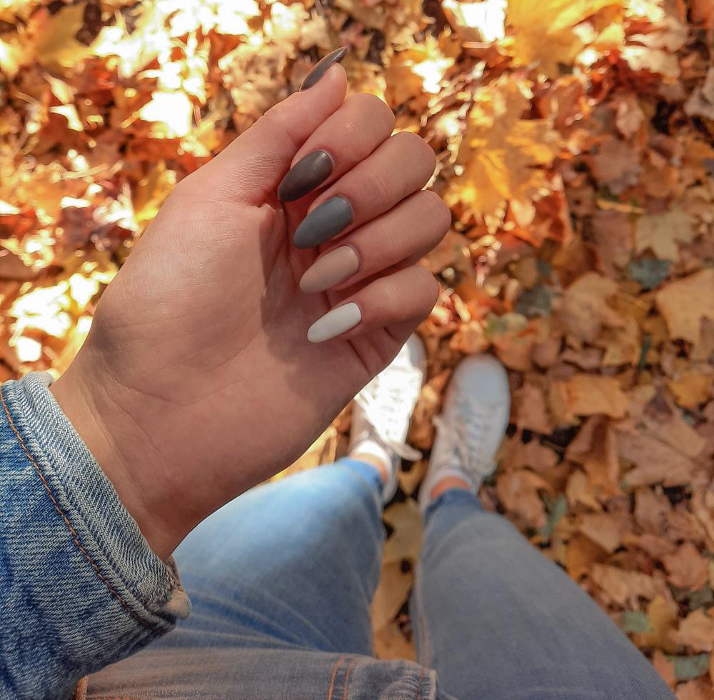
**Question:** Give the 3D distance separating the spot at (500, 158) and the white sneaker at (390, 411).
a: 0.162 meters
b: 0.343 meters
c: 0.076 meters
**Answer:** b

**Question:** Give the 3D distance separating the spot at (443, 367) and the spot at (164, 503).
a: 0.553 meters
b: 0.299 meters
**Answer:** a

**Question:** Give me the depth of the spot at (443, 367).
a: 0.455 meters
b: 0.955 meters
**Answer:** b

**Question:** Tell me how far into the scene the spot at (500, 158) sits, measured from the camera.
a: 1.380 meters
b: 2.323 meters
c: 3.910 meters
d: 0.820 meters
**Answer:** d

